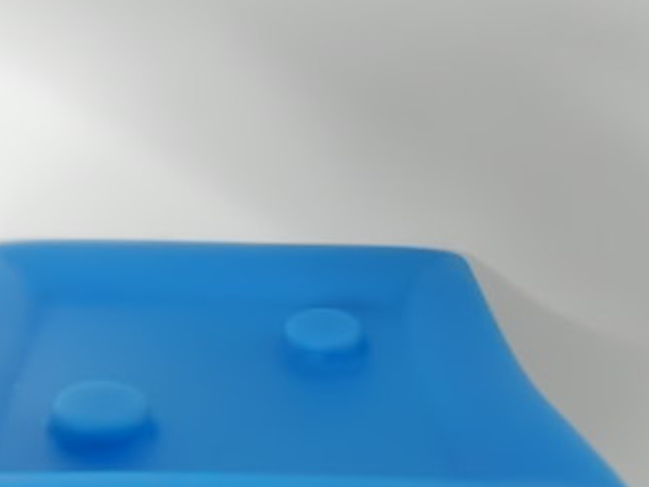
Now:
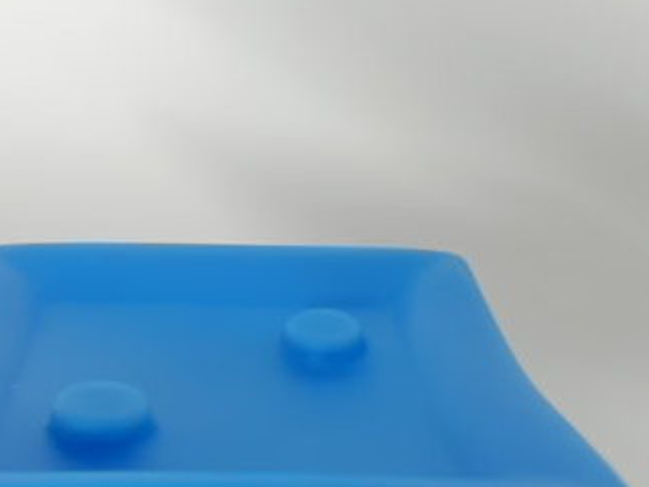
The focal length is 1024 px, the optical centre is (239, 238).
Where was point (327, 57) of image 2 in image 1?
[562, 153]
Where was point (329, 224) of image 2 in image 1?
hidden
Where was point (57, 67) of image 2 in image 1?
[82, 174]
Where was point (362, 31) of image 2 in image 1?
[628, 106]
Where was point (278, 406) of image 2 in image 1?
moved
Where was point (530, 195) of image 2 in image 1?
out of view
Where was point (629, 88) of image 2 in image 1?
out of view
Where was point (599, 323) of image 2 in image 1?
out of view
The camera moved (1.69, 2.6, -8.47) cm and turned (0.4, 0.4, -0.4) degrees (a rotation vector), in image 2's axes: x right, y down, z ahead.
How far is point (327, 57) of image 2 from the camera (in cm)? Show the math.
In image 1: (562, 153)
Lens distortion: small
Corrected for the turn = (562, 153) rotated by (-0.4, -0.4, 0.4) degrees = (555, 163)
Parallax in x = 555 - 327 = 228 px
Pixels from centre = 555 - 239 = 316 px
Depth = (focal length × move right - pixels from centre × move ahead) / parallax = (1024 × 1.69 - 316 × (-8.47)) / 228 = (1730.56 - (-2676.52)) / 228 = 4407.08 / 228 = 19.3 cm
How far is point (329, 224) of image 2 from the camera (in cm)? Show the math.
In image 1: hidden, so can't triangulate
Depth by eye ≈ 20.3 cm
